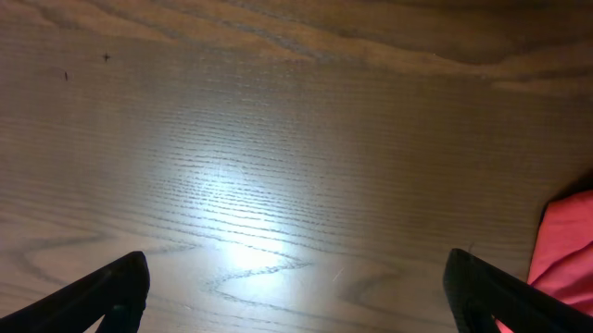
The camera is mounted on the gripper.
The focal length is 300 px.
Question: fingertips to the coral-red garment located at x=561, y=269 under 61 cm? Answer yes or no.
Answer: Yes

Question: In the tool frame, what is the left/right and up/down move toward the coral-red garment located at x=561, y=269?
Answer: 24.2 cm to the right; 12.8 cm down

